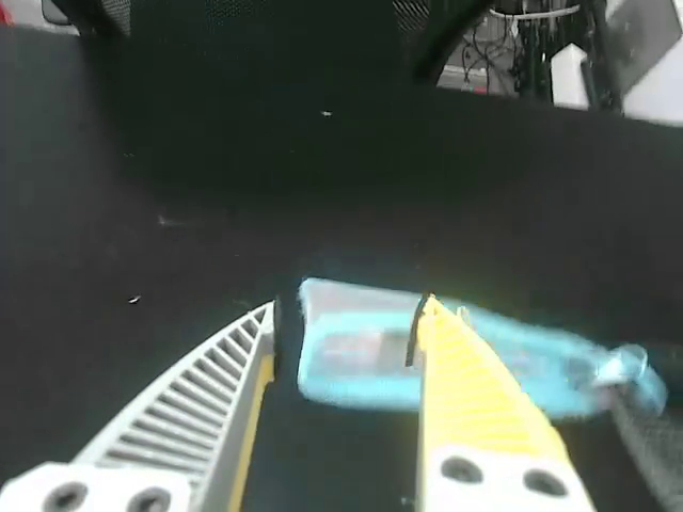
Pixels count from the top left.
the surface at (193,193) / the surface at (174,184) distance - 26 mm
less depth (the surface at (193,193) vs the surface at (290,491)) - the surface at (290,491)
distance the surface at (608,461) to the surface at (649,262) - 192 mm
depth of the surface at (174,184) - 506 mm
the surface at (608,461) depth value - 354 mm
